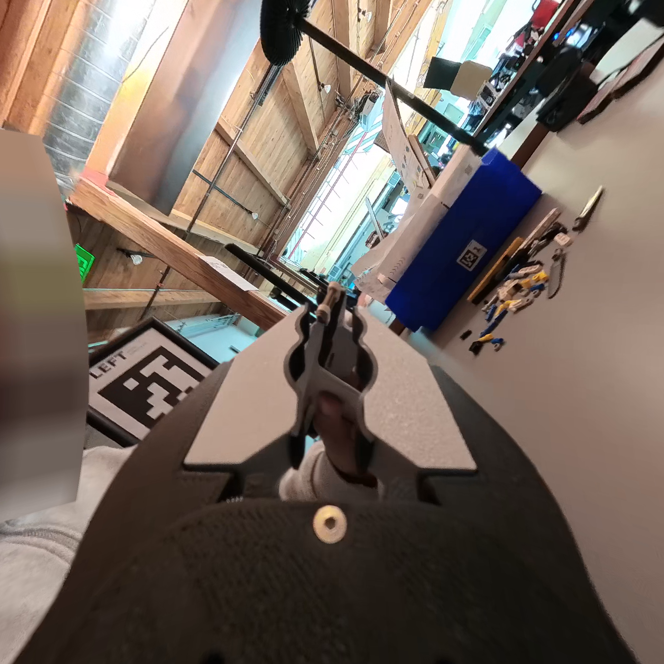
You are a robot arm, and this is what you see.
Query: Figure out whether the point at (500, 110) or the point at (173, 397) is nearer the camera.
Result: the point at (173, 397)
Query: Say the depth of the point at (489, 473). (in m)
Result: 0.06m
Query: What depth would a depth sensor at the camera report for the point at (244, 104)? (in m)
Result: 3.52m
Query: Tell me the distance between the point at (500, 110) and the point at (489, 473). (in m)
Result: 3.04m
